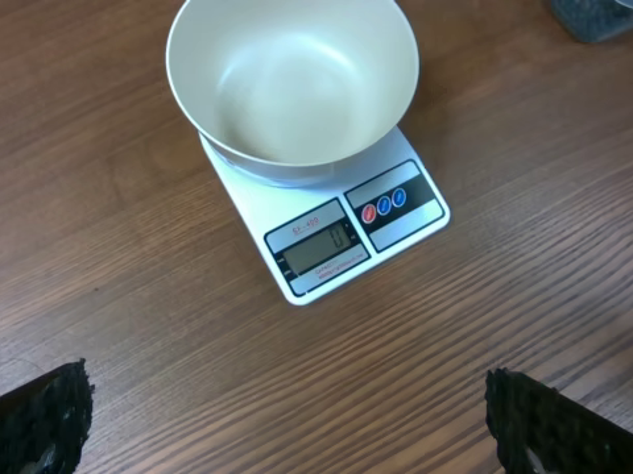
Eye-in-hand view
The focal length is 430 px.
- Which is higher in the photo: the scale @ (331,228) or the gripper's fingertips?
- the scale @ (331,228)
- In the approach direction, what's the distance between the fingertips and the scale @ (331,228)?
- 23.3 cm
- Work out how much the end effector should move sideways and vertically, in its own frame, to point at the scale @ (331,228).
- right: 2.5 cm and down: 6.8 cm
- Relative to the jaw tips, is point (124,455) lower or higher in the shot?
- lower
